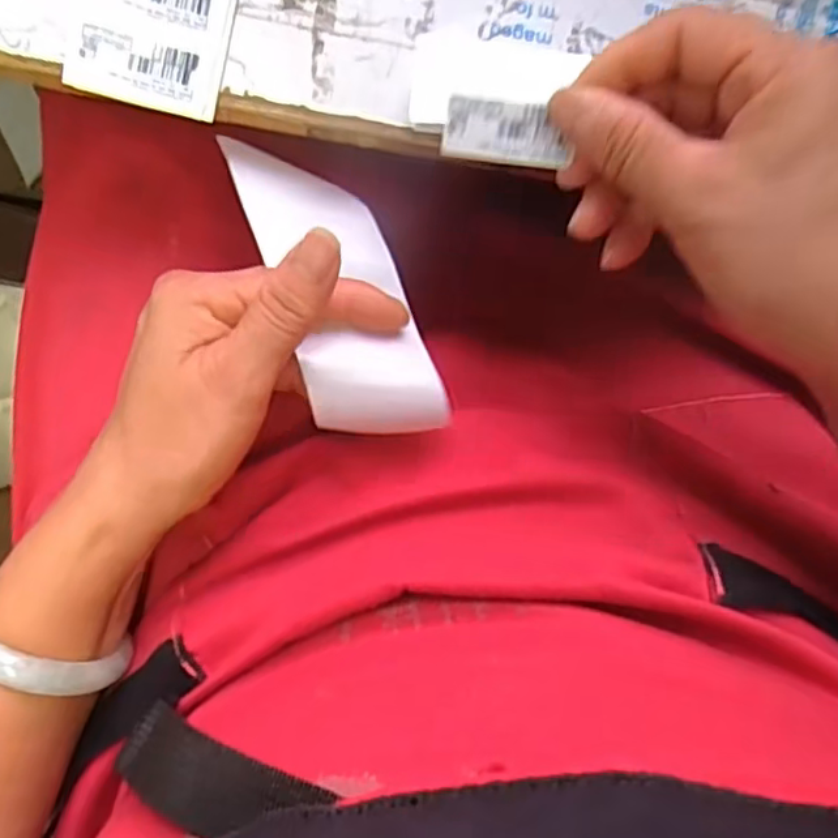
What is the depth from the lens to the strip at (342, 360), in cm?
29.4
